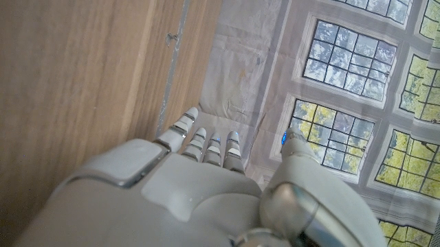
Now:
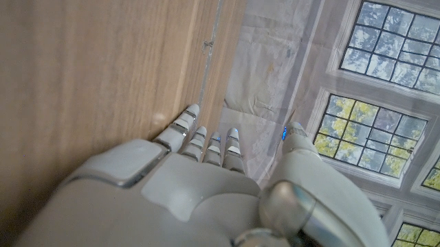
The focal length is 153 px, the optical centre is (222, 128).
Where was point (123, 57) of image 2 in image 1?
[55, 11]
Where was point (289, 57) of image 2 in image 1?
[258, 64]
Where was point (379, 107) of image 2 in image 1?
[336, 111]
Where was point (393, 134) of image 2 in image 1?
[349, 134]
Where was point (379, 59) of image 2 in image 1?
[333, 69]
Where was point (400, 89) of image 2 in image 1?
[351, 96]
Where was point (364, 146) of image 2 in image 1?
[327, 146]
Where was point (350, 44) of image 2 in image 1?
[310, 55]
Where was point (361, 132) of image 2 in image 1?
[324, 134]
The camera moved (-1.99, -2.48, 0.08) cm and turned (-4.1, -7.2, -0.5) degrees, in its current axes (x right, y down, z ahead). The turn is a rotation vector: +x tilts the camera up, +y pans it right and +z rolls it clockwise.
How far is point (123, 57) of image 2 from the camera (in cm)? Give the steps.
In image 1: (55, 11)
Lens distortion: small, but non-square pixels can throw off triangulation
Depth by eye ≈ 8.0 cm
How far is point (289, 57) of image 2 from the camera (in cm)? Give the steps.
In image 1: (258, 64)
Lens distortion: small, but non-square pixels can throw off triangulation
Depth by eye ≈ 44.4 cm
